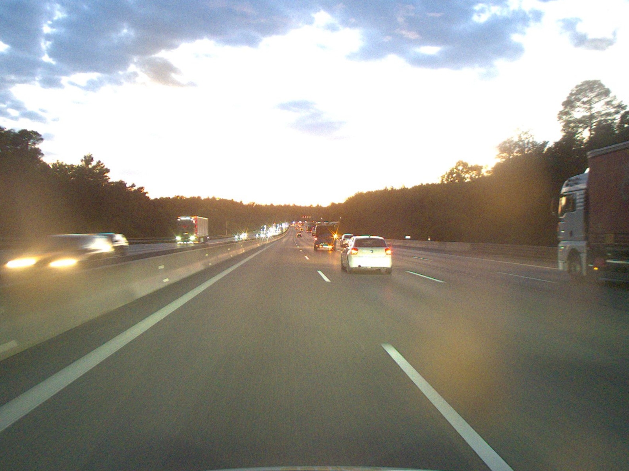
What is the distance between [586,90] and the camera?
79023 millimetres

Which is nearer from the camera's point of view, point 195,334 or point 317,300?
point 195,334

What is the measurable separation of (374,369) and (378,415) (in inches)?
69.4

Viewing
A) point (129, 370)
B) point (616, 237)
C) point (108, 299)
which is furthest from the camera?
point (616, 237)

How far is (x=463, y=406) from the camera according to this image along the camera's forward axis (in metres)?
5.78

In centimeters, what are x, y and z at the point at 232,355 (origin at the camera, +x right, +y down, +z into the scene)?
(-104, 144, 798)

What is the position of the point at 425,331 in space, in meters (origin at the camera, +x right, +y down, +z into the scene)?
(1.76, 1.45, 10.12)

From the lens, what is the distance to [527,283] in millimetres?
20009

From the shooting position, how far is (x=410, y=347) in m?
8.67

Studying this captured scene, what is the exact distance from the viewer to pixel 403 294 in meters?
16.2

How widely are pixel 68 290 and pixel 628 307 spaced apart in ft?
36.4

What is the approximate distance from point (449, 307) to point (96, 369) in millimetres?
8334

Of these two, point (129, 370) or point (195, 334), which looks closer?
point (129, 370)

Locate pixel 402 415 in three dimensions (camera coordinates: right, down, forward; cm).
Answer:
(75, 147, 544)

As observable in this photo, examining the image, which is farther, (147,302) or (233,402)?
(147,302)

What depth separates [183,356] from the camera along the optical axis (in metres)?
7.84

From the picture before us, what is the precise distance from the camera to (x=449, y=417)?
5.38 m

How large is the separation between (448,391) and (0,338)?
17.1 ft

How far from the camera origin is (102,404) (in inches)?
219

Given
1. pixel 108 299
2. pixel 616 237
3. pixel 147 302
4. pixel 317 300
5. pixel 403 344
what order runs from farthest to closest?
pixel 616 237, pixel 317 300, pixel 147 302, pixel 108 299, pixel 403 344

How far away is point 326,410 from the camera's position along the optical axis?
5.56 metres

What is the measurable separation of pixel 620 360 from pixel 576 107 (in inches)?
3072

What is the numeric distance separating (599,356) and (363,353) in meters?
3.03
